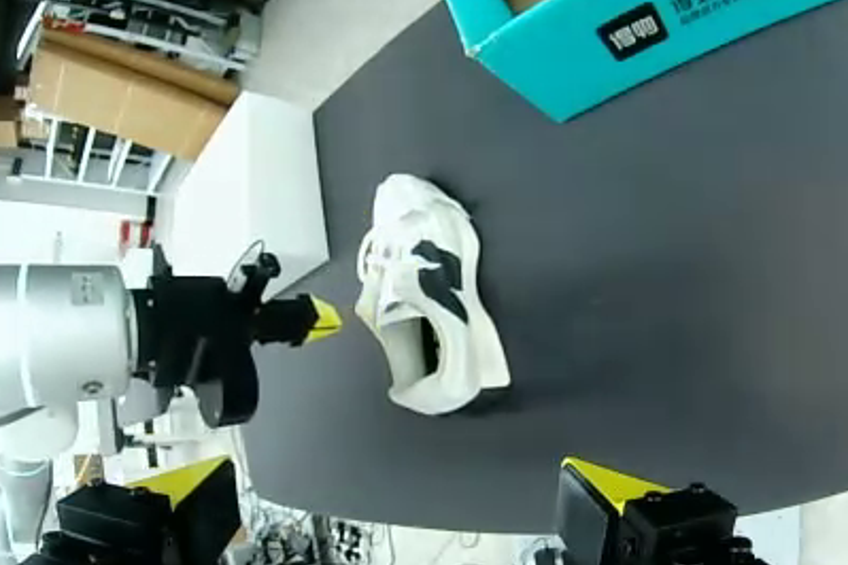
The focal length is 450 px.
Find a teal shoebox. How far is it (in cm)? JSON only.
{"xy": [555, 71], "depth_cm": 33.8}
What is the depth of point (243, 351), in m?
0.307
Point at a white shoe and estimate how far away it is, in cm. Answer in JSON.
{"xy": [419, 304], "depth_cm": 43.2}
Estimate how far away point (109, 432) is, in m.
2.345
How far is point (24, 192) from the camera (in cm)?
343.8
